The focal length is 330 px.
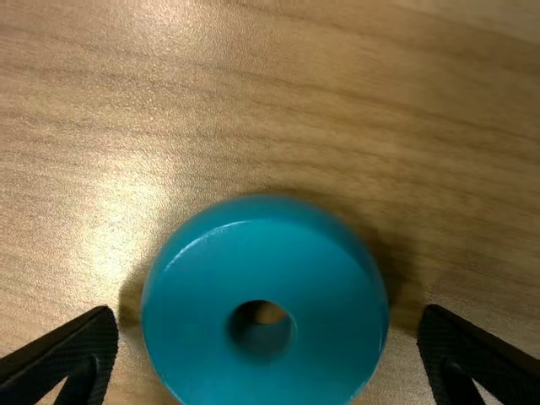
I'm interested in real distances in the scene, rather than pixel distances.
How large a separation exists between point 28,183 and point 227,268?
0.216ft

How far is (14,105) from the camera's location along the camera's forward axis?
0.089 meters

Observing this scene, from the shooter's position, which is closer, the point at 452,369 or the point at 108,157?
the point at 452,369

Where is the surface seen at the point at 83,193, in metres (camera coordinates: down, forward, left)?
(-0.003, 0.093, 0.052)

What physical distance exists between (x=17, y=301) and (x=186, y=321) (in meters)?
0.062

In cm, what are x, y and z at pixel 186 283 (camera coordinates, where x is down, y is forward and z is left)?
(1.8, 7.5, 1.8)

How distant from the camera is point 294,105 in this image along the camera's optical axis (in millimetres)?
86

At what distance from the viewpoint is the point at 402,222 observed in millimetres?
90

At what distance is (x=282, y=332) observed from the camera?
8.5cm

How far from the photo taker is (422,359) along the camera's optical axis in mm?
82

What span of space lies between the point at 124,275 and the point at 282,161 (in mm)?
57

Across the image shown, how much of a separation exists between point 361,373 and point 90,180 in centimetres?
8.7

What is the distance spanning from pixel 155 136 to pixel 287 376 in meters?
0.070

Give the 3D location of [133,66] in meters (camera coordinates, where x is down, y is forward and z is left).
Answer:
(-0.037, 0.086, 0.035)

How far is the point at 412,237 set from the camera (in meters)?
0.091

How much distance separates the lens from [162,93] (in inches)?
3.43

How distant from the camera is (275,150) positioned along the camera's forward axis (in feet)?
0.290

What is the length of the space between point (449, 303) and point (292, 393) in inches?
2.05

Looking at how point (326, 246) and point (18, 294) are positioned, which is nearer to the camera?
point (326, 246)

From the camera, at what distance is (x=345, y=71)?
8.4 cm
